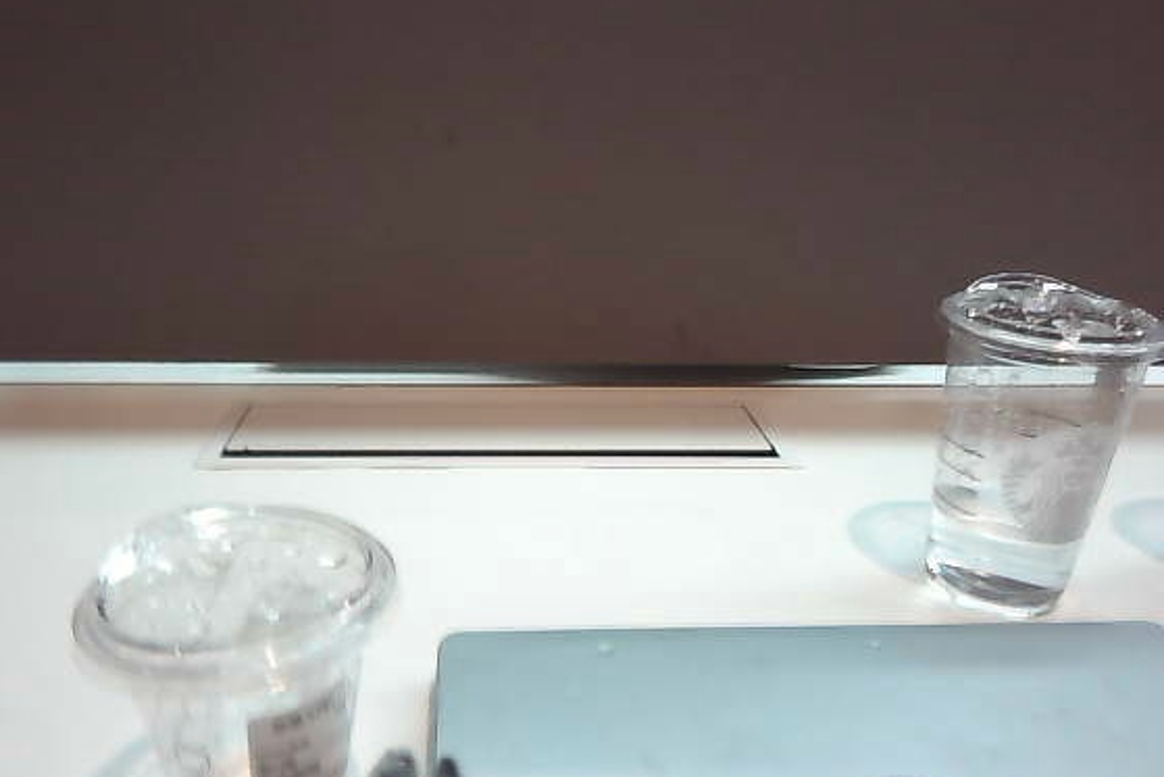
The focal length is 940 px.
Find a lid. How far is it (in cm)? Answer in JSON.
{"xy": [217, 594], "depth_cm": 27.8}
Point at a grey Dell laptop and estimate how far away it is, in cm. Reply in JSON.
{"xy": [717, 767], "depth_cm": 33.8}
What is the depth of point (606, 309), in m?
0.73
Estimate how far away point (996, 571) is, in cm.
46.3
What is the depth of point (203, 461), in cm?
61.8
